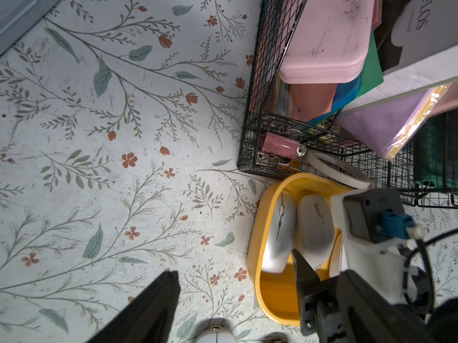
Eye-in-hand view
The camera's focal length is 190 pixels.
Right now, the white mouse seen at (279, 244) is 6.7 inches from the gripper tips.
The camera sees the tape roll seen at (357, 180) at a depth of 9.5 inches.
The left/right gap between the gripper fingers and the tape roll seen at (357, 180) measures 5.1 inches right.
